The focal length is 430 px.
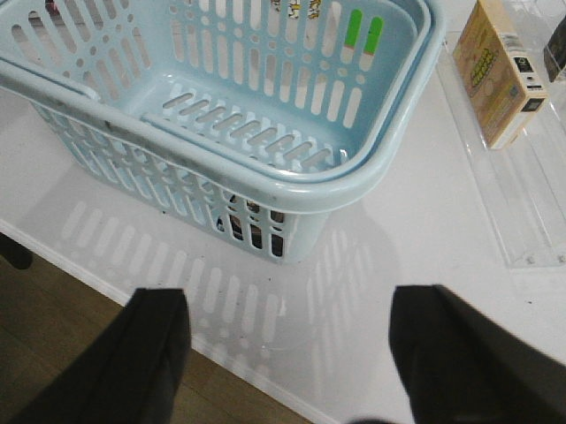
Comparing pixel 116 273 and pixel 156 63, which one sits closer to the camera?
pixel 116 273

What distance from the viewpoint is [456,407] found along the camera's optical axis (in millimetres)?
75

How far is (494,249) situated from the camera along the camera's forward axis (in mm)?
433

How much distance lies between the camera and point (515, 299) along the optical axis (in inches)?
16.03

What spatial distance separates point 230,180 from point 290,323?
0.187 meters

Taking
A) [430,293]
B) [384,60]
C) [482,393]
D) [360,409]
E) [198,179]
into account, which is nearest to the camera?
[482,393]

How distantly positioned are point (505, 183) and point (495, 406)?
45.5 centimetres

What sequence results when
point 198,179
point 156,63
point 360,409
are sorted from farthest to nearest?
point 156,63 > point 360,409 > point 198,179

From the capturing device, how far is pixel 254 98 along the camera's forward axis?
0.498 m

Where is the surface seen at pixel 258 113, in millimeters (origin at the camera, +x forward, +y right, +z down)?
(500, -25, -101)

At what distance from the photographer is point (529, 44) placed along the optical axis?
0.475 m

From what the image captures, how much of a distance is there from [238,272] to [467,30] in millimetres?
398

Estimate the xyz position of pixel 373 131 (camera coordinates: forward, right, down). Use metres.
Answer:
(0.261, 0.056, -0.042)

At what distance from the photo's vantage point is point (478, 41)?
0.506 metres

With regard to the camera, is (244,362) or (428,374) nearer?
(428,374)

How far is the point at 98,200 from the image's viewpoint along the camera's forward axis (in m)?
0.439

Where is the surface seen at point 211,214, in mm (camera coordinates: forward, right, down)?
(372, -59, 11)

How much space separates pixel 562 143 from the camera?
50.9 cm

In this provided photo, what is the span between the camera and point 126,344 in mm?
88

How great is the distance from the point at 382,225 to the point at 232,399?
81.3 cm

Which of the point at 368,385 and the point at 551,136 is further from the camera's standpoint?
the point at 551,136

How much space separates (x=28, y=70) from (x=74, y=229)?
0.184 metres

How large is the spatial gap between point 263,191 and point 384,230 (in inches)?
9.11
